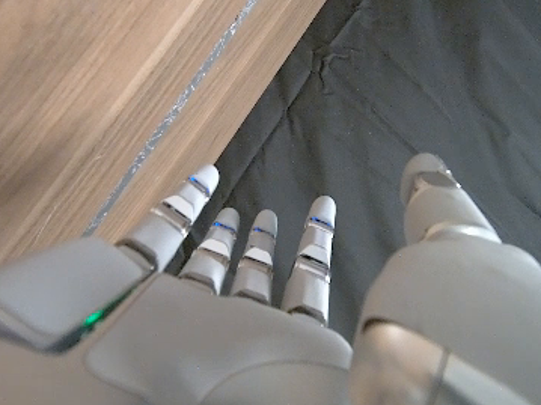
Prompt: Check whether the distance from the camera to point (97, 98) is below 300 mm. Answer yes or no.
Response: yes

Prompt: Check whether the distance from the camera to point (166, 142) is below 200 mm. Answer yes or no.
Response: no

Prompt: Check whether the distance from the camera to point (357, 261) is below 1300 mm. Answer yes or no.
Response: yes

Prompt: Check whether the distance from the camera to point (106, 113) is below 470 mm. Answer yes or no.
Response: yes

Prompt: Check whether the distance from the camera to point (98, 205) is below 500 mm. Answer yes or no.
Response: yes

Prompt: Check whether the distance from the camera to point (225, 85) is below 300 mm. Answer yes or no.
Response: no

